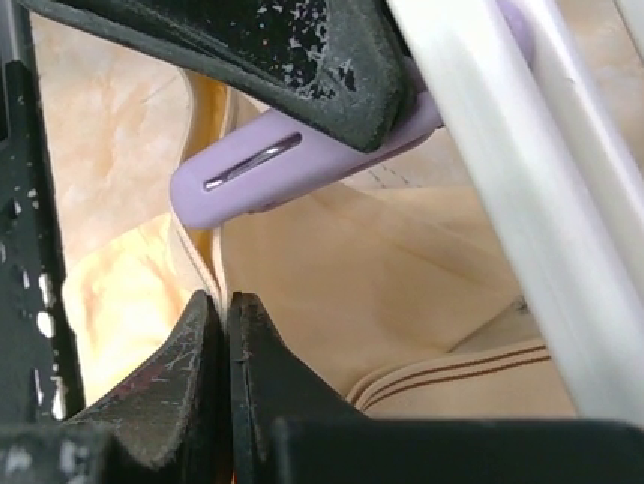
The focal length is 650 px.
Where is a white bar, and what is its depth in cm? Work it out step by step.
Position in the image: (583, 298)
Edge pixels: (497, 232), (586, 189)
Apparent size = √((586 - 497)² + (232 - 189)²) = 99 px
True size ≈ 1.1 cm
Depth = focal length × true size / apparent size = 650 × 1.1 / 99 = 7.2 cm
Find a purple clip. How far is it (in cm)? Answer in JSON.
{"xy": [273, 160], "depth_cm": 11.5}
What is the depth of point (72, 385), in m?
0.256
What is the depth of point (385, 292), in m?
0.223
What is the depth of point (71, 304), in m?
0.253
